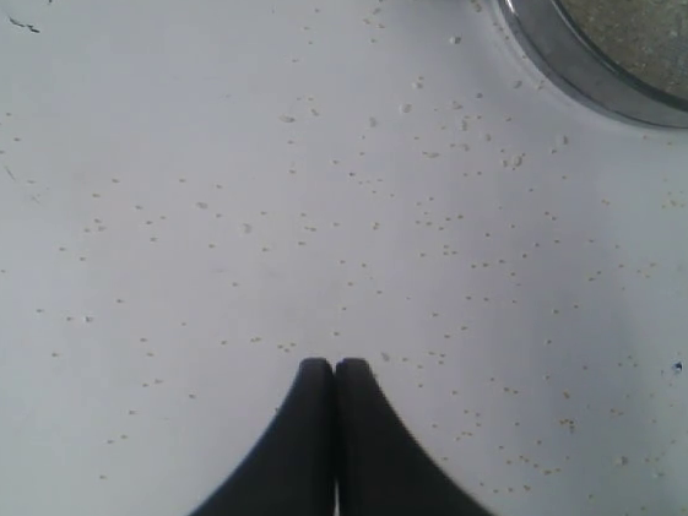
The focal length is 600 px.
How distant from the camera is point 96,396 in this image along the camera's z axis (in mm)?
272

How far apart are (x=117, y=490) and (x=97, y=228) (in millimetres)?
118

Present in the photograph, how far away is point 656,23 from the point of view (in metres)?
0.326

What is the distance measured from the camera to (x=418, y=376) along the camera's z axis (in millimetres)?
297

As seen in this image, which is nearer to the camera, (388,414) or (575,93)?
(388,414)

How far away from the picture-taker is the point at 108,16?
284 mm

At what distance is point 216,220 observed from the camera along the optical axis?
0.286m

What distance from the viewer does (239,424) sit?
282 mm

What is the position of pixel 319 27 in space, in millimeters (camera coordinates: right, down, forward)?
(-12, -116, 301)

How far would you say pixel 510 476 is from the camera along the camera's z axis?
301 mm

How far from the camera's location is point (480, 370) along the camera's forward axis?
0.992ft

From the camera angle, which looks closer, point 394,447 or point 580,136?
point 394,447

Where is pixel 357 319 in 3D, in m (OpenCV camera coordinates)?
(0.007, 0.030, 0.294)

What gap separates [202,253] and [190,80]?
8.4 centimetres

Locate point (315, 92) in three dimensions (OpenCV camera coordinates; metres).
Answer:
(-0.014, -0.082, 0.298)

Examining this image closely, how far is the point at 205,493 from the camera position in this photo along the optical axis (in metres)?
0.277

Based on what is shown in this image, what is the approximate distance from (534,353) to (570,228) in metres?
0.067

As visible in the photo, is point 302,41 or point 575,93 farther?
point 575,93

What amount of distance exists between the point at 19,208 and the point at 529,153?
0.249 m

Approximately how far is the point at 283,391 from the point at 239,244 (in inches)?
2.86

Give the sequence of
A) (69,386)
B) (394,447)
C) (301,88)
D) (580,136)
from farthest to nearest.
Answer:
1. (580,136)
2. (301,88)
3. (69,386)
4. (394,447)

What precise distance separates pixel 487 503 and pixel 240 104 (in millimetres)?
226

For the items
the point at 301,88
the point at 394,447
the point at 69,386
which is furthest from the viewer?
the point at 301,88
